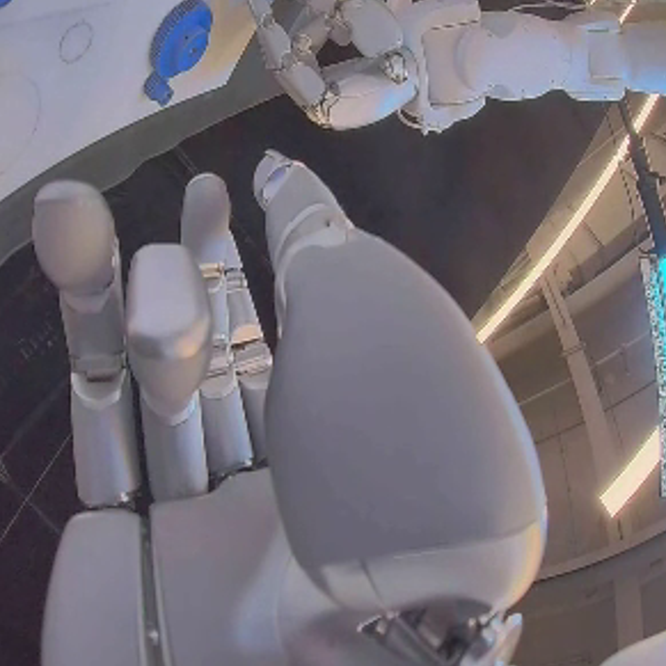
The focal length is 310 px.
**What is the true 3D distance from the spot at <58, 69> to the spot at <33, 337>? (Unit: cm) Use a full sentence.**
The distance from the spot at <58, 69> to the spot at <33, 337> is 63.1 cm.

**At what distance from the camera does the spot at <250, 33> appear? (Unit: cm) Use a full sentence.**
The spot at <250, 33> appears at a camera distance of 29.2 cm.

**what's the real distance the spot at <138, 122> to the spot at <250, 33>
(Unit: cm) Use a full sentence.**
Taking depth into account, the spot at <138, 122> and the spot at <250, 33> are 17.1 cm apart.

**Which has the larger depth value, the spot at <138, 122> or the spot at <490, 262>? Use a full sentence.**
Between the spot at <138, 122> and the spot at <490, 262>, the greater distance from the camera belongs to the spot at <490, 262>.

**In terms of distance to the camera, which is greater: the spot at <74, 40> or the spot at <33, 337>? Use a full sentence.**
Given the spot at <74, 40> and the spot at <33, 337>, the farther one from the lens is the spot at <33, 337>.

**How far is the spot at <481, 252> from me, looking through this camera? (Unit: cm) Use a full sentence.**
The image puts the spot at <481, 252> at a depth of 114.2 cm.

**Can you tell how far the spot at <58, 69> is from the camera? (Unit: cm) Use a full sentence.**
The spot at <58, 69> has a depth from the camera of 10.6 cm.

